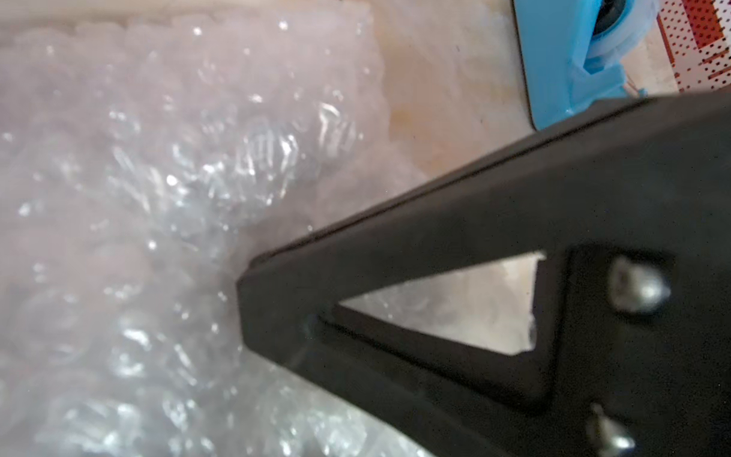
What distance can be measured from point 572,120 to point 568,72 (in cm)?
19.3

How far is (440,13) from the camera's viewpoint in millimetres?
207

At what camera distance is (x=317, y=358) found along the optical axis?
8.2cm

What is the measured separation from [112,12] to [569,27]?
0.228 m

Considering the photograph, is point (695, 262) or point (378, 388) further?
point (378, 388)

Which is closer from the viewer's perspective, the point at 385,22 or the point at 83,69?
the point at 83,69

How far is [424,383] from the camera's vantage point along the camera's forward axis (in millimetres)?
74

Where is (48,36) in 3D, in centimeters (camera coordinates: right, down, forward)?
(-7.1, -4.0, 8.6)

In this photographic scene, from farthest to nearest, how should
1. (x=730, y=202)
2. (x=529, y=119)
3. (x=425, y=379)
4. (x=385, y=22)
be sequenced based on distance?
(x=529, y=119) → (x=385, y=22) → (x=425, y=379) → (x=730, y=202)

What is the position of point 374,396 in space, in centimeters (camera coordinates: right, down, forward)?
(0.1, 3.1, 7.8)

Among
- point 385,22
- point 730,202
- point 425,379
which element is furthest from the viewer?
point 385,22

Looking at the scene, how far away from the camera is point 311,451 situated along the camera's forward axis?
0.352 ft

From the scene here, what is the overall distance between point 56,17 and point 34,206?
0.045 metres

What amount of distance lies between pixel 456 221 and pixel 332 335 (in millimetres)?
34

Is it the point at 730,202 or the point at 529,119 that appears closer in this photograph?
the point at 730,202

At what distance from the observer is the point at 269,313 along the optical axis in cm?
8.4

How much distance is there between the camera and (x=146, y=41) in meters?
0.101

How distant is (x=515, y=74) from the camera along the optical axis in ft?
0.804

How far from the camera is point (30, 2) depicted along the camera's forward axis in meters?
0.087

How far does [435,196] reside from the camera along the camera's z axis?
0.235ft

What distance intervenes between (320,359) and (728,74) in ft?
1.982

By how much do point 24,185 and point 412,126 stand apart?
13.3 cm

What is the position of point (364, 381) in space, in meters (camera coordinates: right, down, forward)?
(0.000, 0.028, 0.078)
